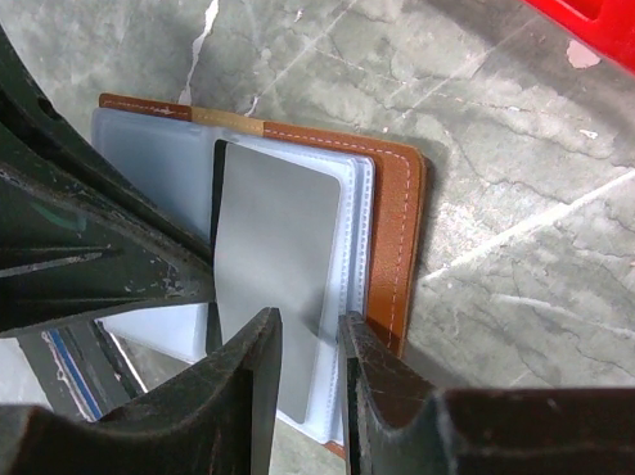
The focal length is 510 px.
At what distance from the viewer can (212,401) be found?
0.080 m

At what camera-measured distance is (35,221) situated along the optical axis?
6.30 inches

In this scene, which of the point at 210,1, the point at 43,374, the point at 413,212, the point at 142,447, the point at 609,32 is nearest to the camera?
the point at 142,447

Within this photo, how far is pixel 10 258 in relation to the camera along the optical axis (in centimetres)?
16.2

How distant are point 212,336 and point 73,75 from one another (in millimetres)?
160

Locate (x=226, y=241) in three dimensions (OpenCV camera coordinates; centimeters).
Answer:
(-3.1, 0.2, 17.2)

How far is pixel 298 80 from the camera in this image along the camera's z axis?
0.522 ft

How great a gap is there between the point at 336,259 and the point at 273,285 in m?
0.028

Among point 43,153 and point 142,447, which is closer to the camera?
point 142,447

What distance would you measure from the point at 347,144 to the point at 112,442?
0.112m

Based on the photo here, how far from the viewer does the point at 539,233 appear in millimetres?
116

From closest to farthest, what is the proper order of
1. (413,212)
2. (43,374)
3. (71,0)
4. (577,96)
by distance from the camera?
(577,96) < (413,212) < (71,0) < (43,374)

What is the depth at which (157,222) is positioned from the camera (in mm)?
175

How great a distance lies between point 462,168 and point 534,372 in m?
0.053

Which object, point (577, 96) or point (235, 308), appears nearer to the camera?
point (577, 96)

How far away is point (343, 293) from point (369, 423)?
0.083m

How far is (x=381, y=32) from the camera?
13.7 cm

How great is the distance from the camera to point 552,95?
11.0 centimetres

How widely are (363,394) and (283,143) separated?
0.299 ft

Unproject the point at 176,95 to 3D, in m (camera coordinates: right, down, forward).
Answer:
(-0.056, -0.056, 0.203)

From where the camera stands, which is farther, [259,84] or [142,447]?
[259,84]

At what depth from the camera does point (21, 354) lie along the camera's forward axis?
37.0 centimetres

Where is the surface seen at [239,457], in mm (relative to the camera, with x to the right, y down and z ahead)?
(-14, 41, 92)
